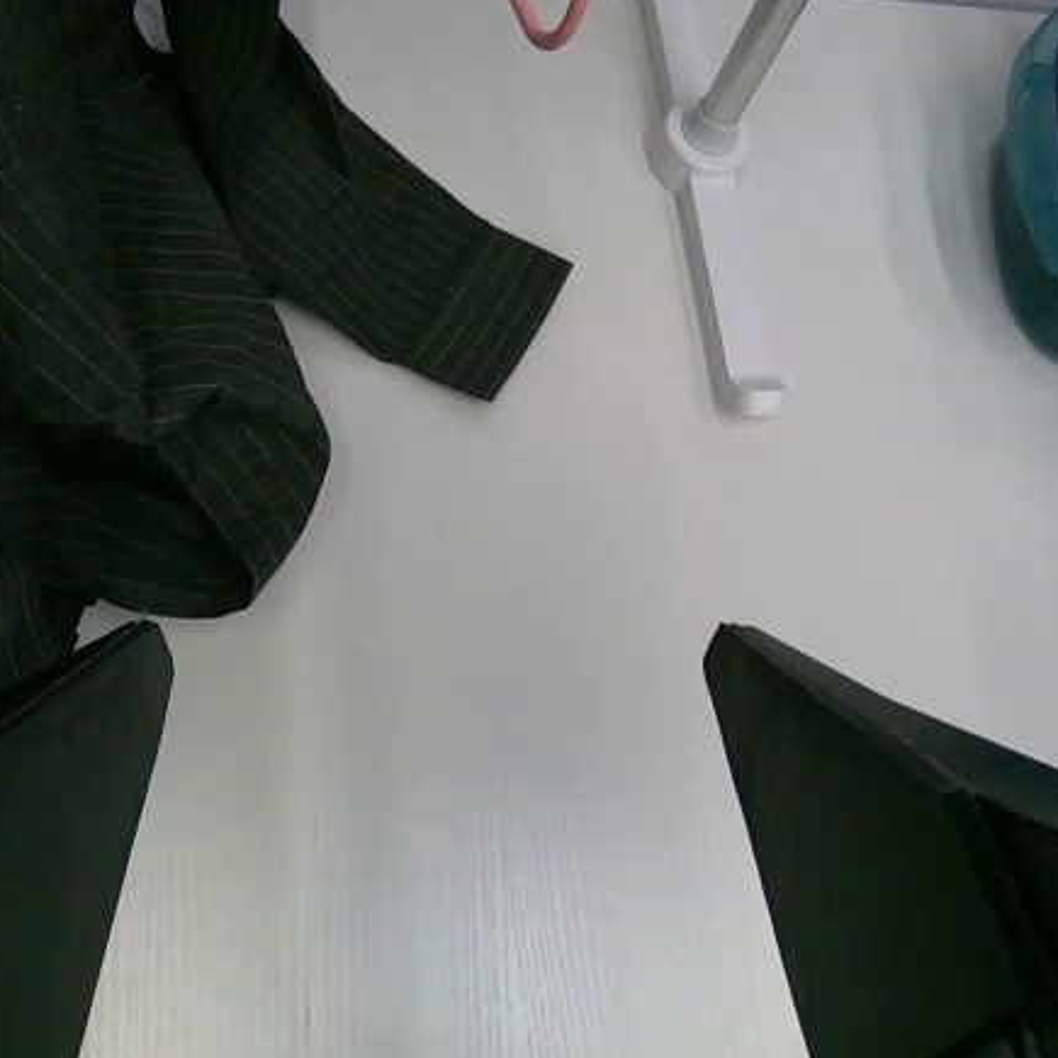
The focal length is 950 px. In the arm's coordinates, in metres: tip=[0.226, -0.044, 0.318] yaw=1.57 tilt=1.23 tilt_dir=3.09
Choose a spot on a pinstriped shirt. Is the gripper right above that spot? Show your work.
Pinstriped shirt: at (3, 217)
Where the gripper would land: (347, 802)
Offset right in the image ≈ -0.115 m
Offset up in the image ≈ 0.140 m
Image right, in the arm's axes = (cos(yaw), sin(yaw)) = (cos(1.57), sin(1.57)) = (0.001, 1.000)
Image up, in the arm's axes = (-sin(yaw), cos(yaw)) = (-1.000, 0.001)
Move = offset right × image right + offset up × image up = -0.115 × (0.001, 1.000) + 0.140 × (-1.000, 0.001) = (-0.140, -0.115) m
Goal = tip + move = (0.226, -0.044) + (-0.140, -0.115) = (0.086, -0.159) m
Length of the move = √((-0.140)² + (-0.115)²) = 0.181 m
Lined up (within 0.02 m)? 0.181 ≥ 0.02, so no
